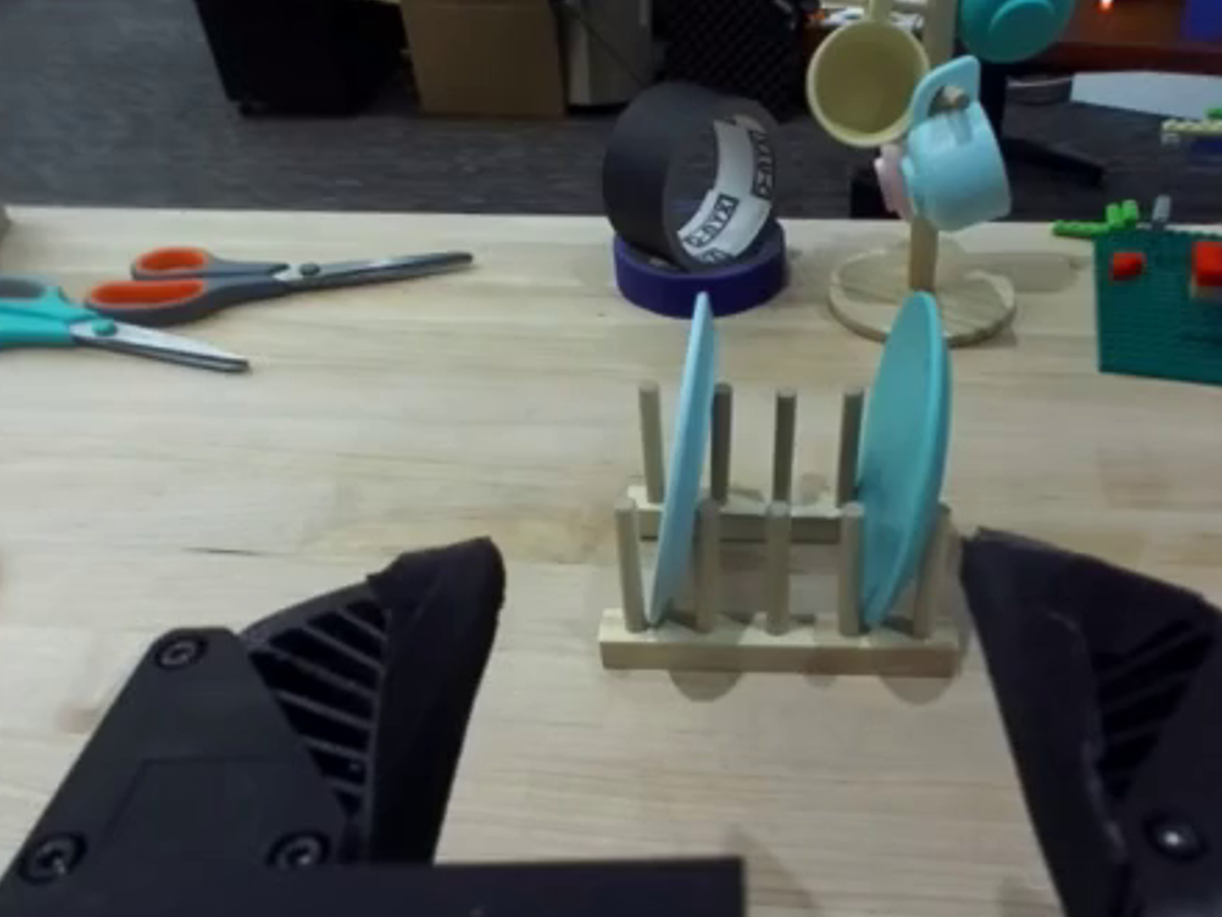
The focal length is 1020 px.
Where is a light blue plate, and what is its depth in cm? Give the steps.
Location: (687, 459)
Edge pixels: (664, 611), (709, 303)
Apparent size = sqrt((709 - 664)^2 + (611 - 303)^2) = 311 px
Actual size ≈ 10.0 cm
Depth = focal length * actual size / apparent size = 1020 * 10.0 / 311 = 32.8 cm
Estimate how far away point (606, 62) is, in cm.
303.5
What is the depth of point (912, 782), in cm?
32.6
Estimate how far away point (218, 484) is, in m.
0.449
